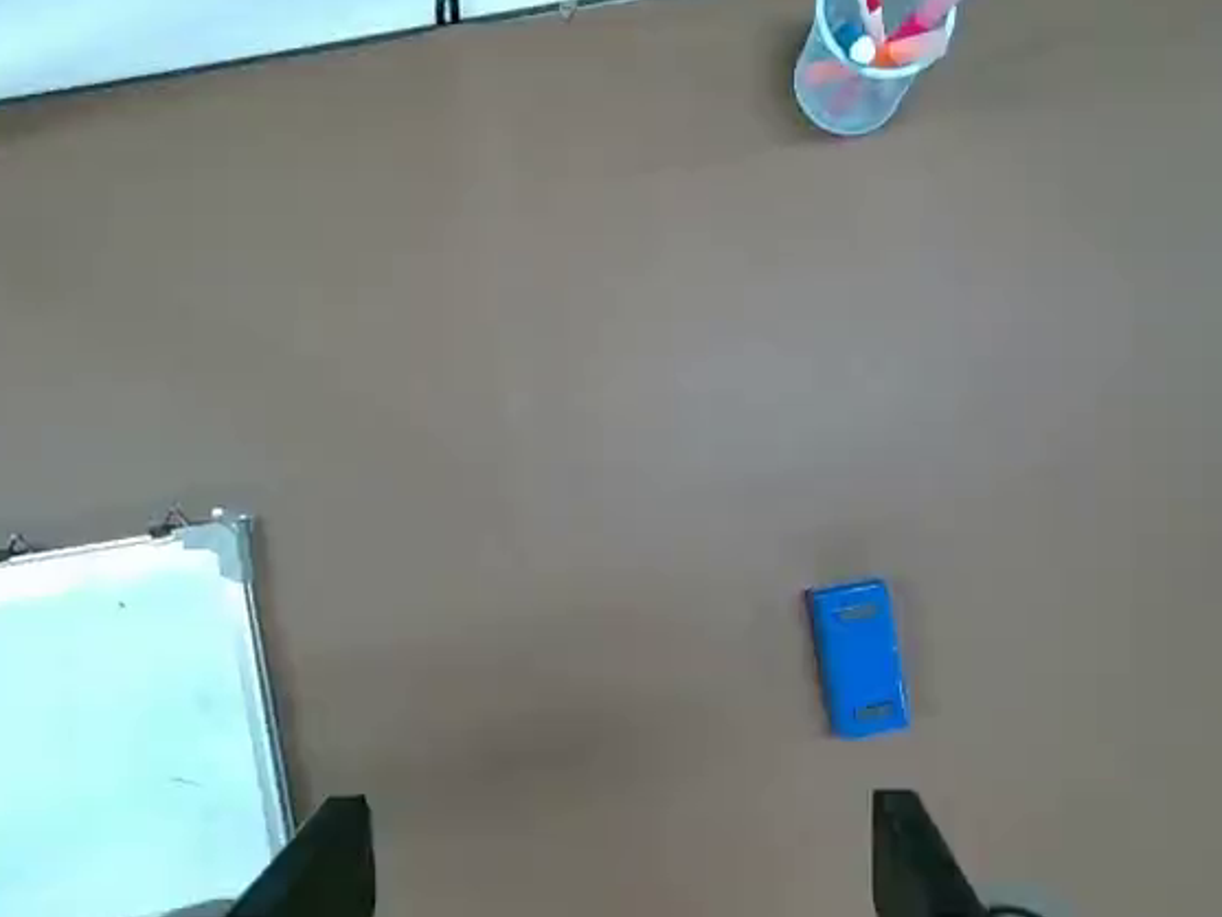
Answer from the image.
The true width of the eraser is 6.0 centimeters.
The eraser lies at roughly 60.2 centimeters from the camera.
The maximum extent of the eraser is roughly 11.2 centimeters.
